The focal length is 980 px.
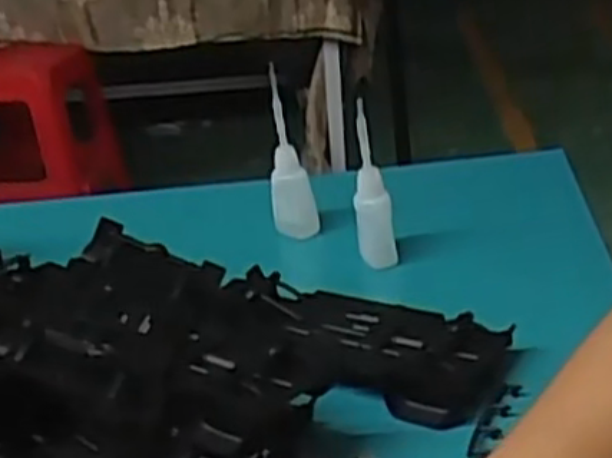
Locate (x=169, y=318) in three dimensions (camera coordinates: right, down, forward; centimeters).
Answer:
(-6.7, 4.5, 48.3)

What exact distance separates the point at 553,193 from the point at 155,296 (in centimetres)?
32.0

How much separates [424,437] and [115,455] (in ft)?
0.50

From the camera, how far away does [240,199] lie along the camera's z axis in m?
0.80

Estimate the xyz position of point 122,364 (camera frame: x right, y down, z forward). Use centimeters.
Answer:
(-7.7, 5.7, 40.8)

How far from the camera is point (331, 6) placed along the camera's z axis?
2.69 metres

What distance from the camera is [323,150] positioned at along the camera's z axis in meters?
2.90

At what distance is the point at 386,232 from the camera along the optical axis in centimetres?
64.1

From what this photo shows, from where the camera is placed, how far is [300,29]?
2.77 metres

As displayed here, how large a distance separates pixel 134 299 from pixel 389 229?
0.21 metres

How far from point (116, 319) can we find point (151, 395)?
5.9 cm

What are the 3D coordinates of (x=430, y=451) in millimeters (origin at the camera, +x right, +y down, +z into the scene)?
(61, 109, 470)

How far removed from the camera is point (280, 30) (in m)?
2.82

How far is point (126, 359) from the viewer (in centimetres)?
41.4

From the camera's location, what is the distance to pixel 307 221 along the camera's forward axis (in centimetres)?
70.4

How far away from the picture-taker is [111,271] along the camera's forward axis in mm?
502
